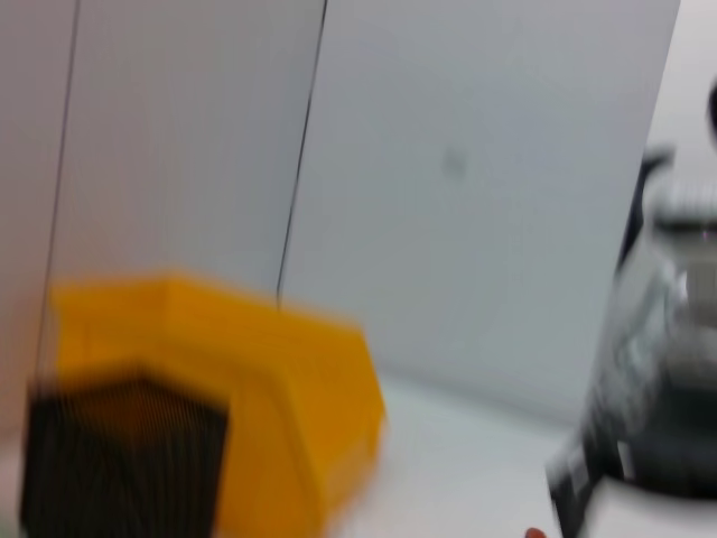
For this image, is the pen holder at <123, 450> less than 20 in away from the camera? yes
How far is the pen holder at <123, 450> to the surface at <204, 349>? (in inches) 5.3 in
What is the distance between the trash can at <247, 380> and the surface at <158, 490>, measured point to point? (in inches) 4.4 in
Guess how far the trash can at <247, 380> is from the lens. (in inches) 16.9 in
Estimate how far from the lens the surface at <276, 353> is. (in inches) 22.0 in
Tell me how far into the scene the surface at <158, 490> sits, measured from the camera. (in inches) 12.9 in
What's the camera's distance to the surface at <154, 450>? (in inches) 12.6 in
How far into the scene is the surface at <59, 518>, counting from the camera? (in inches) 13.0 in
